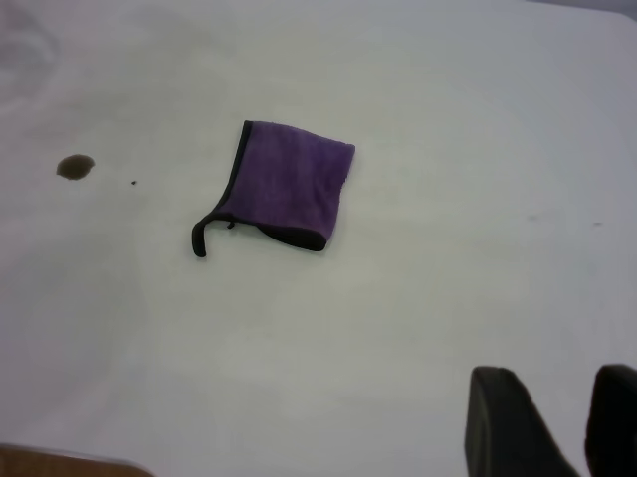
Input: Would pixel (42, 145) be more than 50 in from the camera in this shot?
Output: No
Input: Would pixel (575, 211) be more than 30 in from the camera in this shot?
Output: No
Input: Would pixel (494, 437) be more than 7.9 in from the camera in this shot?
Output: No
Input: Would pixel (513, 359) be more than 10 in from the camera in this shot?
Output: Yes
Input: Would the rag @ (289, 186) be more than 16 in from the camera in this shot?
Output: Yes
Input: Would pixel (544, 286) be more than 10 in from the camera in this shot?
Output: Yes
